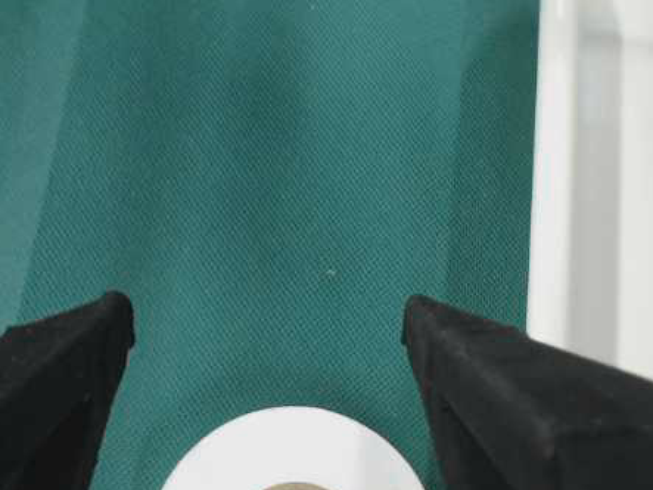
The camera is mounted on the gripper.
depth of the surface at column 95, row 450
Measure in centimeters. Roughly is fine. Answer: 13 cm
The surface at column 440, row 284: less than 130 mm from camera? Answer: No
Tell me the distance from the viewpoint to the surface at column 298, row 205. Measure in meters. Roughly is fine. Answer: 0.29 m
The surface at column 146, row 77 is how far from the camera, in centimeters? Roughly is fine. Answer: 29 cm
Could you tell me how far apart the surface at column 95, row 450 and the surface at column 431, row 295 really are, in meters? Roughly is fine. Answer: 0.16 m
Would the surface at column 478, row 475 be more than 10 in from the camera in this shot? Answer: No
